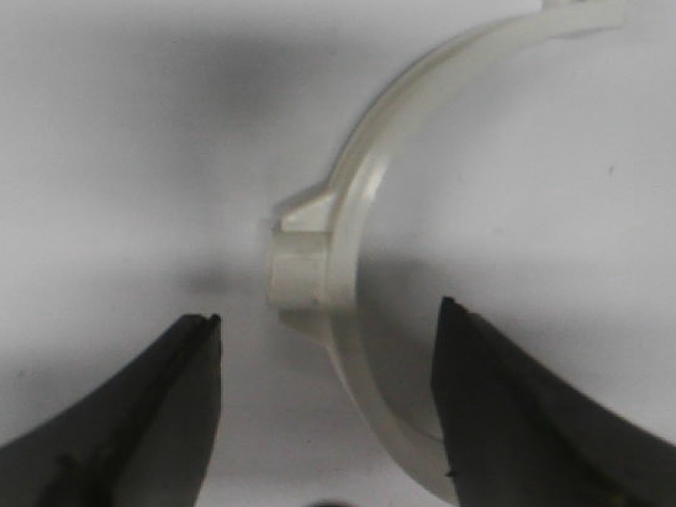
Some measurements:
- point x=422, y=146 range from camera: 14.7 cm
- point x=284, y=422 depth: 15.4 cm
- depth to point x=78, y=107: 12.8 cm
- range point x=463, y=178 to point x=284, y=422: 7.6 cm
- viewer distance to point x=454, y=228: 15.4 cm
